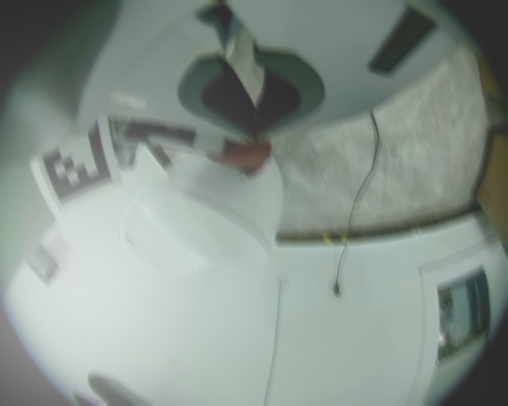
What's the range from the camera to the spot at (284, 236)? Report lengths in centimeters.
96.2 cm.
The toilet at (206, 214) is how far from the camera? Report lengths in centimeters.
20.8 cm.
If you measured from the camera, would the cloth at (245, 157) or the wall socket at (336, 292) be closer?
The cloth.
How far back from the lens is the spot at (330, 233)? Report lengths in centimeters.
76.1 cm.
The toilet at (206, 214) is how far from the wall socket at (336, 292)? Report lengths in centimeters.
79.9 cm.
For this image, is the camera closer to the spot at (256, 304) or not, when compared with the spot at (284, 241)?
Yes.
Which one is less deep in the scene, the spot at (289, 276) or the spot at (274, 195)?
The spot at (274, 195).
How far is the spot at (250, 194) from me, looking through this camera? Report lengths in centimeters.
24.6 cm.
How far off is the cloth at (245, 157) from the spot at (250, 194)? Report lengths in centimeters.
8.9 cm.
